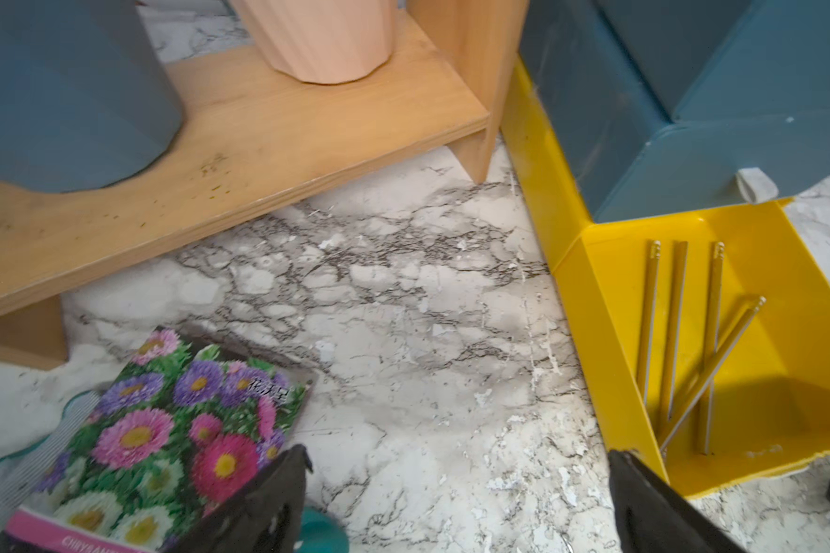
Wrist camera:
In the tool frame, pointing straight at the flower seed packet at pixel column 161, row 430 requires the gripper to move down.
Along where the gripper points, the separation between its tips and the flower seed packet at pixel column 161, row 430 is 7cm.
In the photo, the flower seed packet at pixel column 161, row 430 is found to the left of the gripper.
